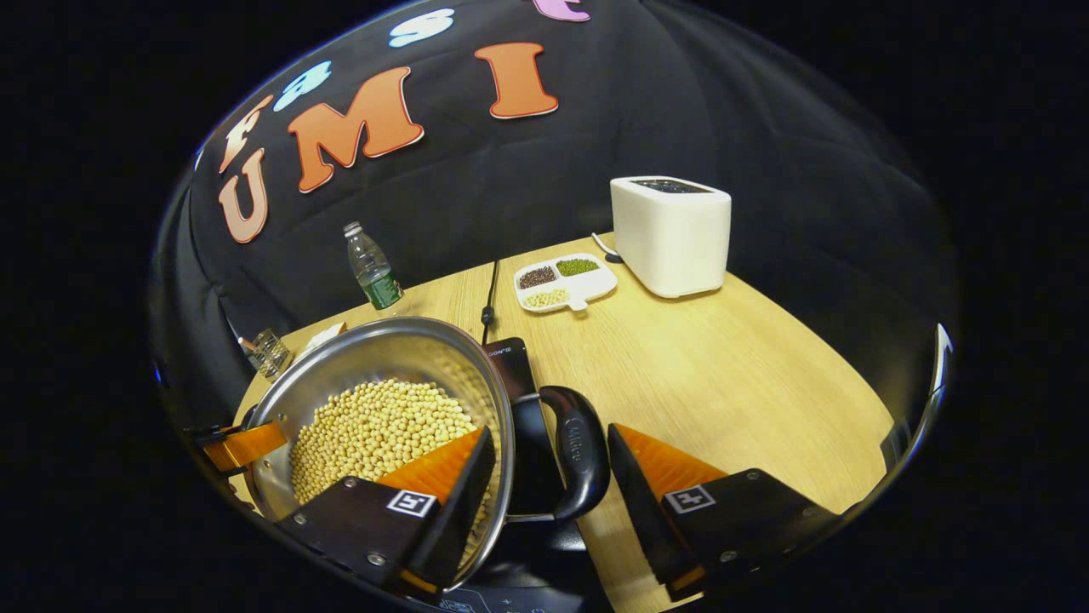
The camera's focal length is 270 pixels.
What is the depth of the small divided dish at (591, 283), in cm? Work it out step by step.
Actual size ~ 15.6 cm
Opposite edges: (517, 296), (612, 273)
Size in pixels = sqrt((612 - 517)**2 + (296 - 273)**2) = 98 px
Distance = focal length * actual size / size in pixels = 270 * 15.6 / 98 = 43.0 cm
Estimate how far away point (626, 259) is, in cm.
43.0
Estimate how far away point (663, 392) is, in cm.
23.6
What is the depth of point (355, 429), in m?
0.20
